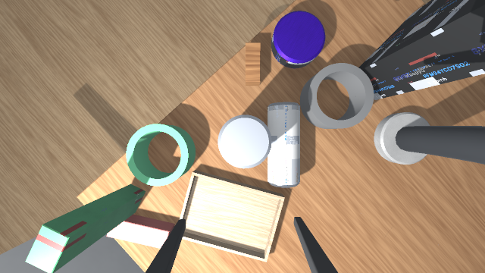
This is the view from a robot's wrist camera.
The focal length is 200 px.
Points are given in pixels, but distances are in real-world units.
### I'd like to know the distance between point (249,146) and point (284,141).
0.089 metres

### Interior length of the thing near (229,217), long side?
0.156 metres

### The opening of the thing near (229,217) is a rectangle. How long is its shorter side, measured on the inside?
0.108 metres

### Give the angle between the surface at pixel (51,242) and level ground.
0°

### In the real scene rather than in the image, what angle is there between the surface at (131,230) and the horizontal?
0°

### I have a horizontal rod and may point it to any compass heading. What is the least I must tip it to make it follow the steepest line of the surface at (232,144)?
0°

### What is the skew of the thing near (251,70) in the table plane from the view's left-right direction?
90°

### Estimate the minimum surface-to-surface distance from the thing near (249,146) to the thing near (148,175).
0.058 metres

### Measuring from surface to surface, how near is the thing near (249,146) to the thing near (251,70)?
0.062 metres

